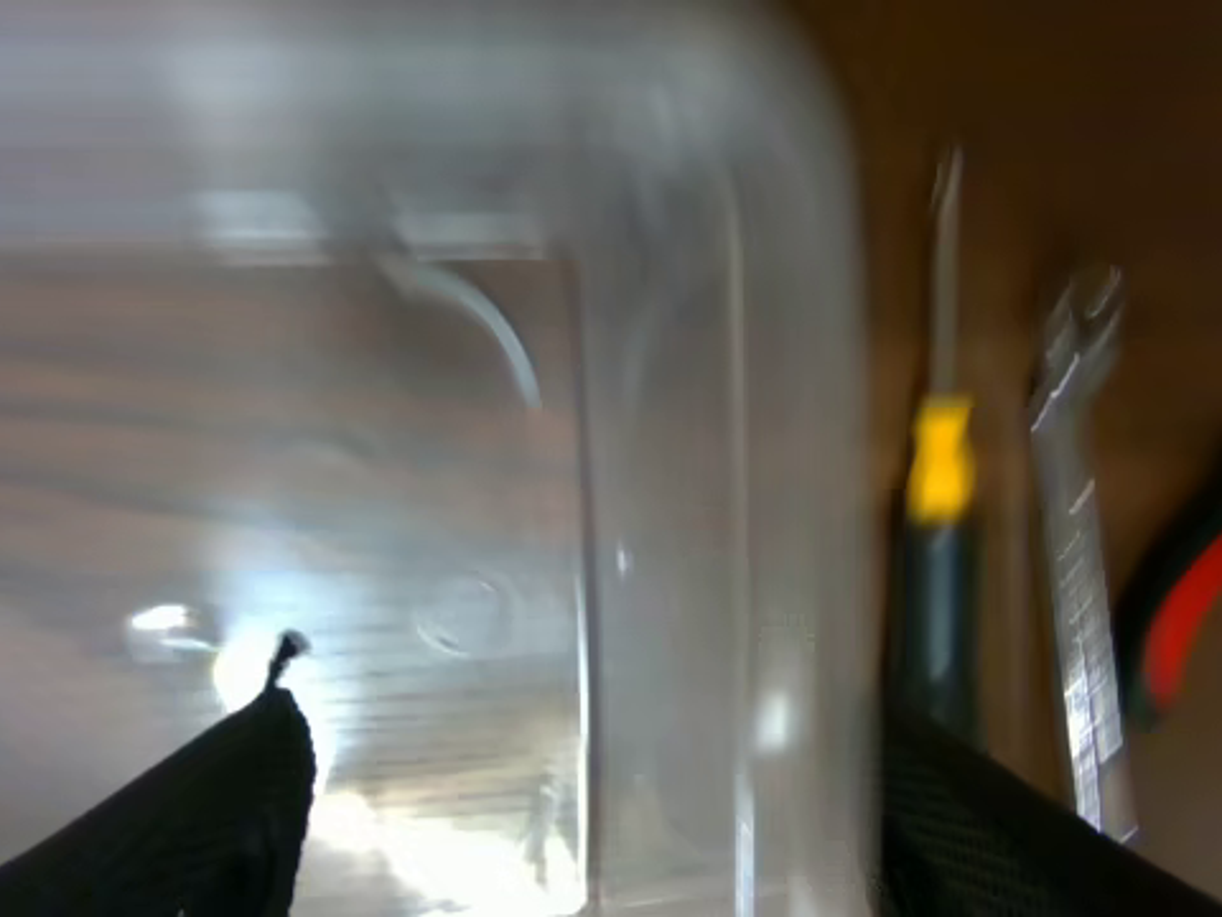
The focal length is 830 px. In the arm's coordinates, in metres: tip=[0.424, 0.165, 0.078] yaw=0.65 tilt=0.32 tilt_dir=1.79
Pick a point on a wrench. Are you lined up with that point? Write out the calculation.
Wrench: at (1080, 329)
Where the gripper would land: (519, 555)
Error right in the image: about 0.130 m
Error up in the image: about 0.051 m
Image right, in the arm's axes = (cos(yaw), sin(yaw)) = (cos(0.65), sin(0.65)) = (0.796, 0.605)
Image up, in the arm's axes = (-sin(yaw), cos(yaw)) = (-0.605, 0.796)
Move = error right * image right + error up * image up = 0.130 * (0.796, 0.605) + 0.051 * (-0.605, 0.796) = (0.073, 0.119) m
New position = tip + move = (0.424, 0.165) + (0.073, 0.119) = (0.497, 0.284) m
Distance to move = sqrt(0.073^2 + 0.119^2) = 0.140 m
Lined up (within 0.02 m)? 0.140 >= 0.02, so no
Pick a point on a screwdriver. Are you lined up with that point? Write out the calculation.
Screwdriver: at (933, 610)
Where the gripper would land: (519, 555)
Error right in the image: about 0.089 m
Error up in the image: about -0.011 m
Image right, in the arm's axes = (cos(yaw), sin(yaw)) = (cos(0.65), sin(0.65)) = (0.796, 0.605)
Image up, in the arm's axes = (-sin(yaw), cos(yaw)) = (-0.605, 0.796)
Move = error right * image right + error up * image up = 0.089 * (0.796, 0.605) + (-0.011) * (-0.605, 0.796) = (0.077, 0.045) m
New position = tip + move = (0.424, 0.165) + (0.077, 0.045) = (0.501, 0.210) m
Distance to move = sqrt(0.077^2 + 0.045^2) = 0.089 m
Lined up (within 0.02 m)? 0.089 >= 0.02, so no
